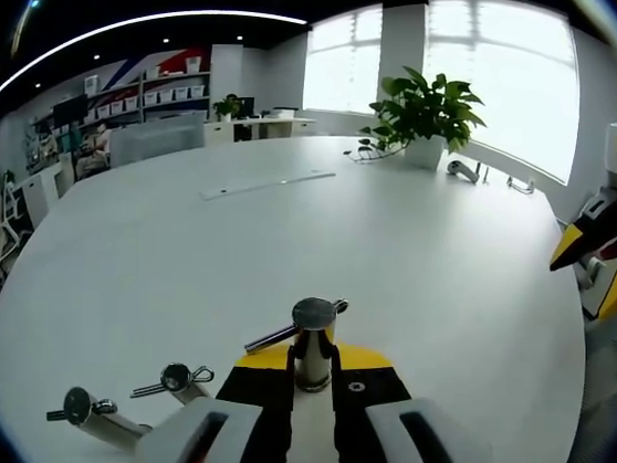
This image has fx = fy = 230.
1. What is the distance between the camera and point (x=385, y=314)?
17.9 centimeters from the camera.
2. please estimate depth for point (x=110, y=273)
About 18.9 centimeters from the camera.
3. Let me check the distance from point (x=228, y=116) to point (x=385, y=314).
Around 337.2 centimeters, point to point.
4. Estimate the extra distance from the camera to point (x=274, y=67) compared with point (x=228, y=116).
It's 138.9 centimeters deeper.
5. Point (x=342, y=162) or point (x=415, y=416), which one's closer?
The closer one is point (x=415, y=416).
6. Not the pixel distance, the real one: how far is point (x=342, y=162) from point (x=274, y=67)?
Around 506.7 centimeters.
7. What's the z-distance of point (x=393, y=238) from the camera?
The depth is 29.0 centimeters.
